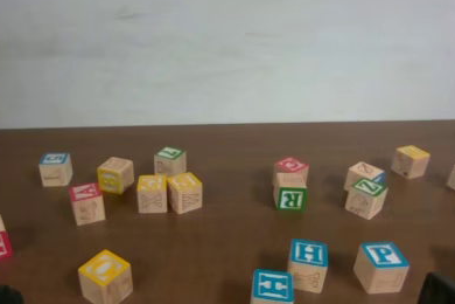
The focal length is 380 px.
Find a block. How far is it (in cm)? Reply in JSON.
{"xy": [105, 274], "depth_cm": 29.6}
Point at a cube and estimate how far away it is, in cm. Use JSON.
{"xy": [383, 267], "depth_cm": 30.9}
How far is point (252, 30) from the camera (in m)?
0.57
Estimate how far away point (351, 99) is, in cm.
63.7
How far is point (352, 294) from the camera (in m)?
0.32
